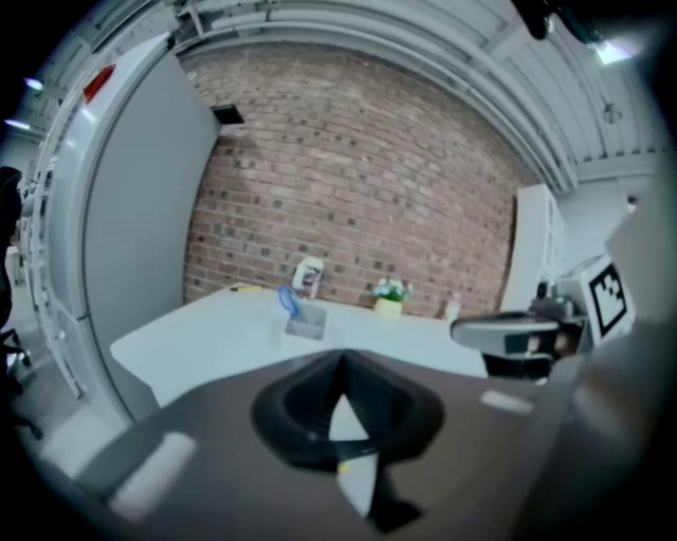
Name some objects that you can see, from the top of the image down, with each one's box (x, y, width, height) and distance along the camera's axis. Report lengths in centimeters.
potted flower plant: [373, 277, 40, 41]; 68.5 cm
white bottle: [445, 293, 16, 29]; 78.4 cm

